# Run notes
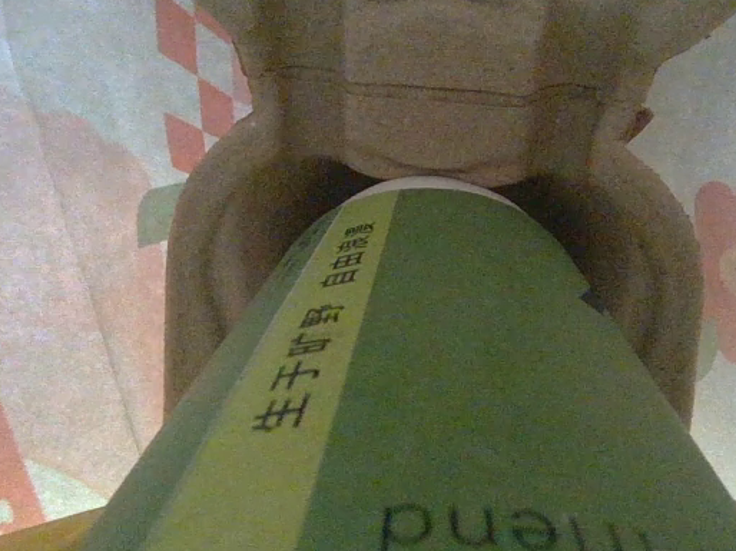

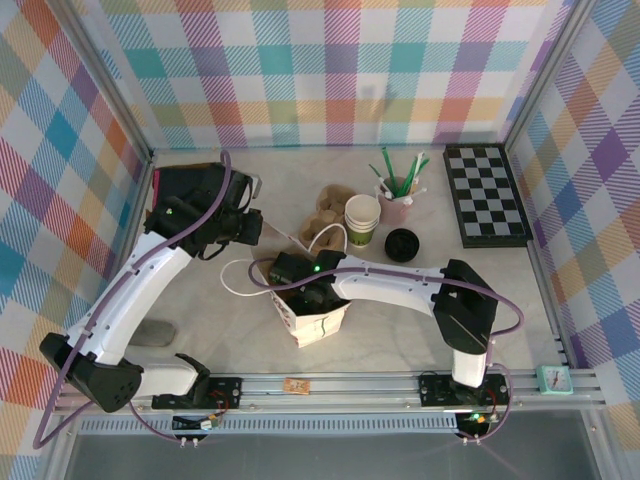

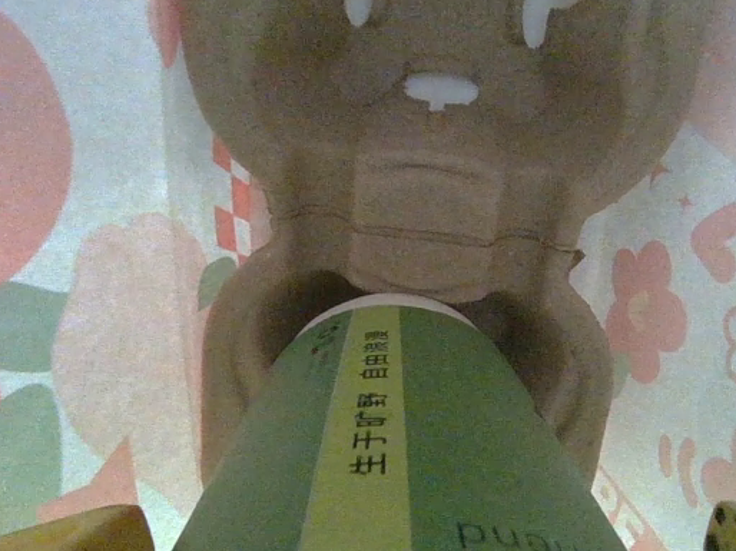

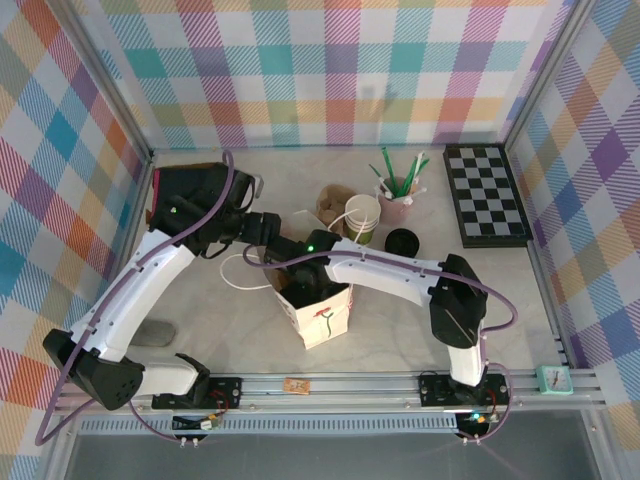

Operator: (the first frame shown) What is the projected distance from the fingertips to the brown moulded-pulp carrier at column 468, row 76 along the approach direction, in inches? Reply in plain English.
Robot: 2.2 inches more.
